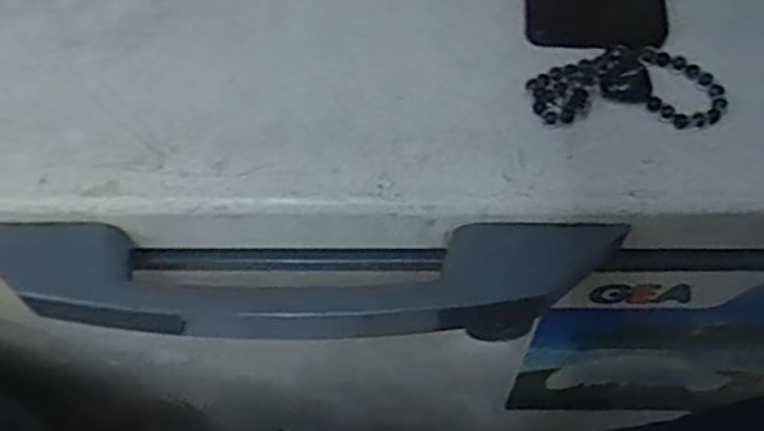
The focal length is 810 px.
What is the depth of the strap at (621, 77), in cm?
43.8
